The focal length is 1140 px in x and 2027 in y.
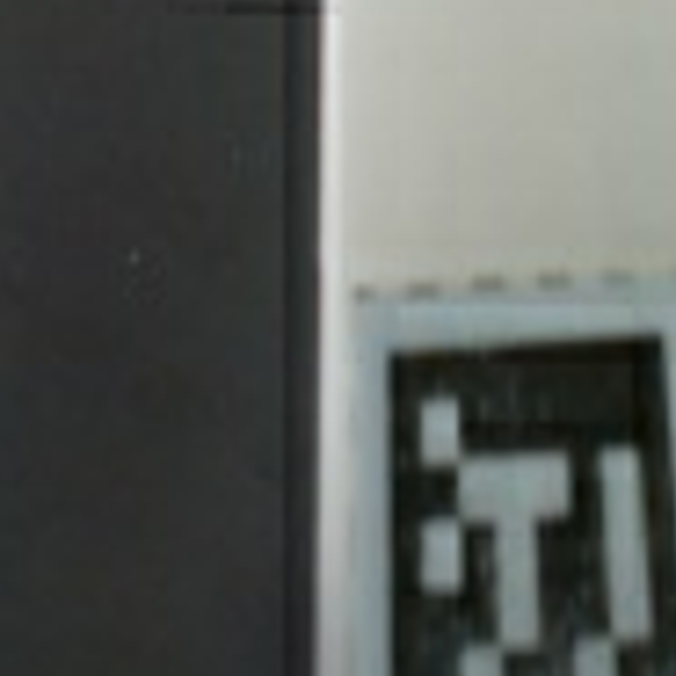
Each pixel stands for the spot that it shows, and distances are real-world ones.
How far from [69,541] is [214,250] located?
80mm

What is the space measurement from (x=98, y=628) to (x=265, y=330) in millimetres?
94

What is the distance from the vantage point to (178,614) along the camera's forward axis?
0.313 metres

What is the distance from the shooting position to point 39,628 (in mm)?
317

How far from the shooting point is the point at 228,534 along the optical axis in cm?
29.3

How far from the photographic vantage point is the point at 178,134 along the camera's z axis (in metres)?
0.219

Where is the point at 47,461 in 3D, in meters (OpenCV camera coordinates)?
(-0.066, 0.016, 0.276)

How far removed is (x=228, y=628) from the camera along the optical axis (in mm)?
318

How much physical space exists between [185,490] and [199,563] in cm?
2.1

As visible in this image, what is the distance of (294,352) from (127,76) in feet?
0.190

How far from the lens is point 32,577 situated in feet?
0.995

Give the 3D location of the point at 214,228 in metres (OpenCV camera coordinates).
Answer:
(-0.024, -0.012, 0.233)

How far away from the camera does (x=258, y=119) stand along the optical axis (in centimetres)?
21.7

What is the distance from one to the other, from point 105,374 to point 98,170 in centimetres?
4.1

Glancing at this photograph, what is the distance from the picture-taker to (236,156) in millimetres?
222

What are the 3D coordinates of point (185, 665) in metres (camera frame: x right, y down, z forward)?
(-0.042, 0.051, 0.329)

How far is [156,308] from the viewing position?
0.809 ft

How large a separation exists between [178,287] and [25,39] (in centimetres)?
4.8
